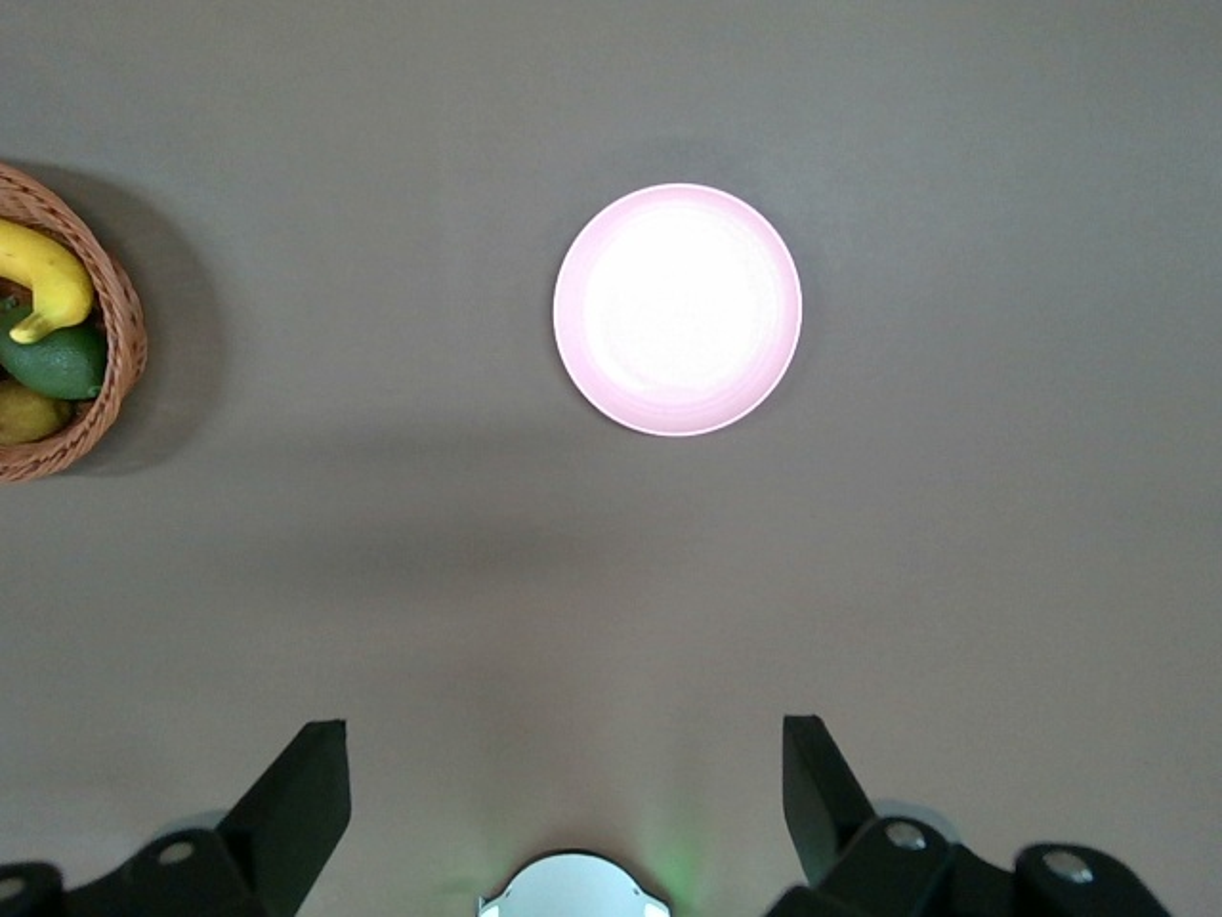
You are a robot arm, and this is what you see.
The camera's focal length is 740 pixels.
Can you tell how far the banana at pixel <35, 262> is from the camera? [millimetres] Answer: approximately 535 millimetres
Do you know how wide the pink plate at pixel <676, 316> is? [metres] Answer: approximately 0.196 metres
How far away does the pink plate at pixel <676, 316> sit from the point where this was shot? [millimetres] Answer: approximately 600 millimetres
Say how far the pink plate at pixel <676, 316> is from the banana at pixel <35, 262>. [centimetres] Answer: approximately 47.9 centimetres
